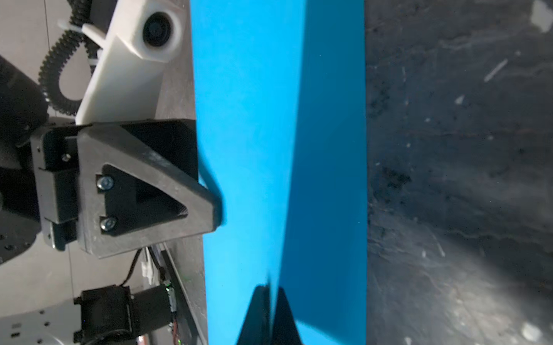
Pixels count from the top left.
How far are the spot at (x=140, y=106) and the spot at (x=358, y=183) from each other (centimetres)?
Straight-line distance, the spot at (x=140, y=106) to the spot at (x=358, y=183): 14.1 centimetres.
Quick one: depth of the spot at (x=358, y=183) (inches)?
In camera coordinates, the spot at (x=358, y=183) has a depth of 5.3 inches.
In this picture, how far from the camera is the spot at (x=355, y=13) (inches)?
In camera coordinates, the spot at (x=355, y=13) has a depth of 4.9 inches.
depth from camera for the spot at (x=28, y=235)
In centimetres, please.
The z-distance from the camera to the spot at (x=28, y=235) is 20.1 centimetres.
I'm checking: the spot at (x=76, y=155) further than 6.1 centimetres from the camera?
Yes
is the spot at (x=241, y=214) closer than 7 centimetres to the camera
No
